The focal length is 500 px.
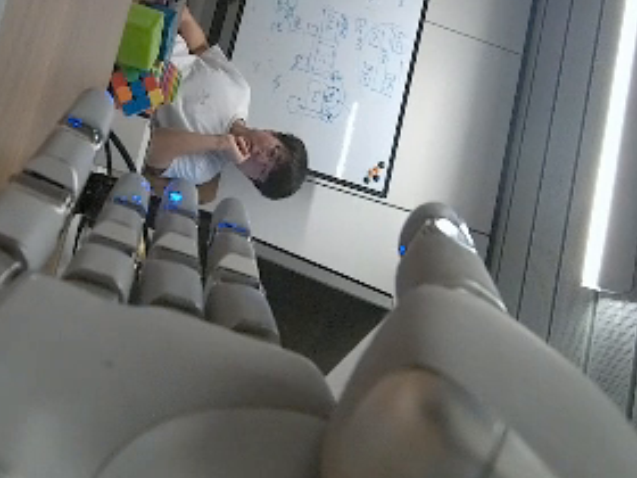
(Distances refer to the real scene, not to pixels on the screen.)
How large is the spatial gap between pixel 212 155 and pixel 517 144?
1536 mm

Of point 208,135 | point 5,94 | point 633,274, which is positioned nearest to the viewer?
point 5,94

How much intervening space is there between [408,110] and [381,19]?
0.433m

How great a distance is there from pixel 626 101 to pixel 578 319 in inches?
28.63

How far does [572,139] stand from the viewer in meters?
2.145

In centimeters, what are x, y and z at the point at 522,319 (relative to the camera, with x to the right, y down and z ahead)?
(83.2, 29.9, 222.9)

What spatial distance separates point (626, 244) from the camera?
1773mm

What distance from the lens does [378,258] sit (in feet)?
7.761

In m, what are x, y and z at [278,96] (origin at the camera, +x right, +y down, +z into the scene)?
(-0.168, -0.534, 1.983)

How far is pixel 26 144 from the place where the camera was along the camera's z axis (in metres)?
0.304

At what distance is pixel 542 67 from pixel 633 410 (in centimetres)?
138.0

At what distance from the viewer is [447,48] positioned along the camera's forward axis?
7.751 ft

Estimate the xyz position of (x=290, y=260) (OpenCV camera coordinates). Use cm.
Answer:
(-4.8, 2.8, 78.2)

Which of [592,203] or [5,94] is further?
[592,203]

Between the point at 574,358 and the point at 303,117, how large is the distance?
128.9 cm

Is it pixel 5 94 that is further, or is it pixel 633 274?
pixel 633 274

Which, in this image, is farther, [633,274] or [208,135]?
[633,274]

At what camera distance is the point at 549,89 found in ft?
7.521

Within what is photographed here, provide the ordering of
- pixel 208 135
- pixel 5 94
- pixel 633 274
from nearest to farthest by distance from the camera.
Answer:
1. pixel 5 94
2. pixel 208 135
3. pixel 633 274

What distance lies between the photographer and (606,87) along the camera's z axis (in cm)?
199.2

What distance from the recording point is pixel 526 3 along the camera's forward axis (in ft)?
8.097

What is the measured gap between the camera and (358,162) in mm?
2094

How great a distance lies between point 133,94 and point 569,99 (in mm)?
2077
